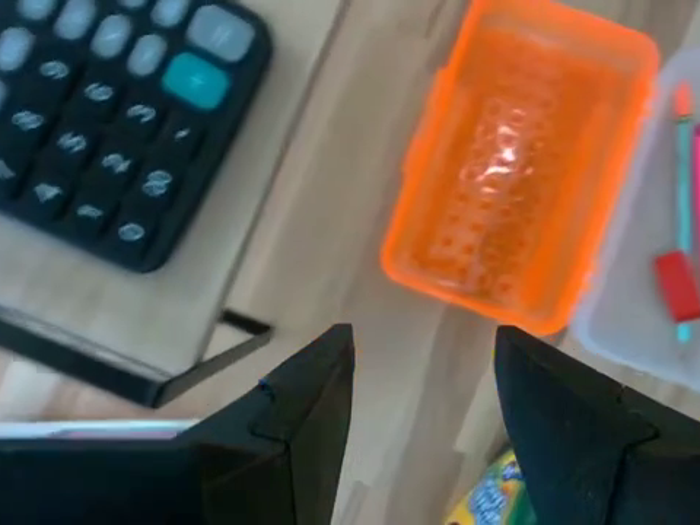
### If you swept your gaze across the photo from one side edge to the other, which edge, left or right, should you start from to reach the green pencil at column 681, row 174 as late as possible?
left

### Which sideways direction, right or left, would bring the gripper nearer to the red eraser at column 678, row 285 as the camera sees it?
right

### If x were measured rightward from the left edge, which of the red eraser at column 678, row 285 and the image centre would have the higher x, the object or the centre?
the object

